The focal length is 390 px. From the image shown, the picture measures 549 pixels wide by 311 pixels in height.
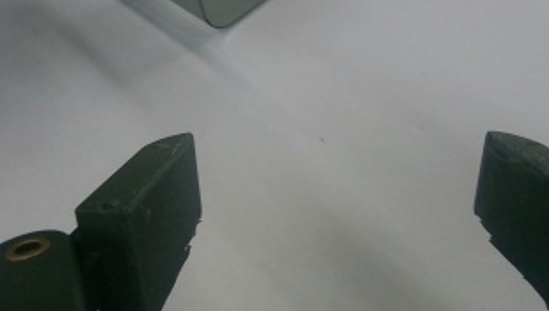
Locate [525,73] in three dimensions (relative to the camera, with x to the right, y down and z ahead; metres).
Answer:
(0.129, -0.042, 0.186)

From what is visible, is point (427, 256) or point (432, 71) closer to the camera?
point (427, 256)

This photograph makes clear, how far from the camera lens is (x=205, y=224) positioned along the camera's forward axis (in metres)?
0.162

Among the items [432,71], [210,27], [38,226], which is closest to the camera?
[38,226]

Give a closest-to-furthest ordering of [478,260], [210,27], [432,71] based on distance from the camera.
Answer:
[478,260], [432,71], [210,27]

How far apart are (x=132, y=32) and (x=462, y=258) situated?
206 millimetres

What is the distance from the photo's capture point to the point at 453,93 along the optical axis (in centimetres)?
18.4

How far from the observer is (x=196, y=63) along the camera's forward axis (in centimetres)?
21.0

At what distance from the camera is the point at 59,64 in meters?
0.218

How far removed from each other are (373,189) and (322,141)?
0.033 meters

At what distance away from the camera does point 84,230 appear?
0.070 metres

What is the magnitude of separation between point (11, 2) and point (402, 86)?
0.238m

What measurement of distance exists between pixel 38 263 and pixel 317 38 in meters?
0.179

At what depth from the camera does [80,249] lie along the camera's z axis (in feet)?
0.233

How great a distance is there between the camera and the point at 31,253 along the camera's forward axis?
0.223 ft

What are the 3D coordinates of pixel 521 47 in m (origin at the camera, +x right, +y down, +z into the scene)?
(0.133, -0.058, 0.196)

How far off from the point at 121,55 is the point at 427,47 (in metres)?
0.165

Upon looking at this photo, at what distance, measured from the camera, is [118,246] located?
0.070 m

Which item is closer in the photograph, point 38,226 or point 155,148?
point 155,148

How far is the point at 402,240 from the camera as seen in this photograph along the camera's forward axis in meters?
0.149

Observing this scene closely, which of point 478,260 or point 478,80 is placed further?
point 478,80

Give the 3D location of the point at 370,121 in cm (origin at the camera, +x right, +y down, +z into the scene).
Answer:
(4.6, -1.6, 18.0)

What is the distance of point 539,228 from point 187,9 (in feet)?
0.655
